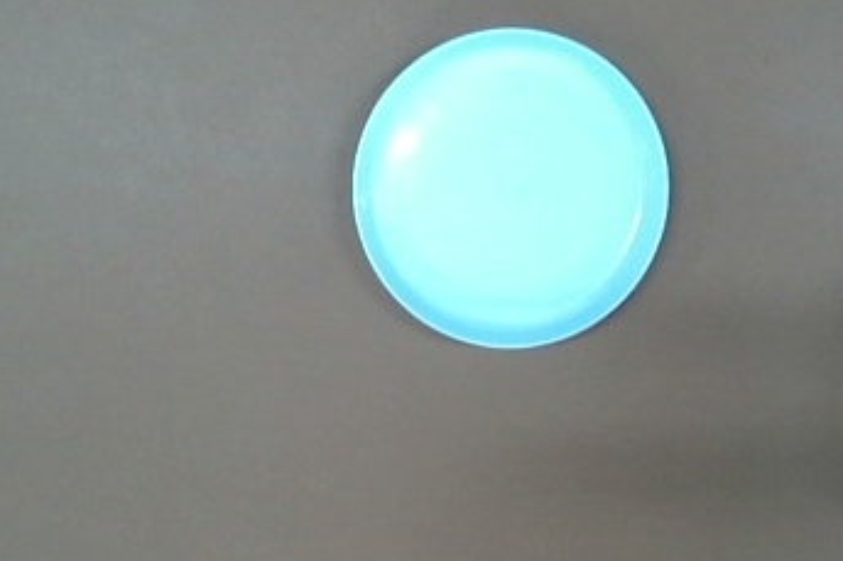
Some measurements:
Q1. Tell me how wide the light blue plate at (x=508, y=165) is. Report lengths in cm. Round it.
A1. 19cm

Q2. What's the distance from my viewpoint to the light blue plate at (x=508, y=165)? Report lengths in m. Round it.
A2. 0.57m

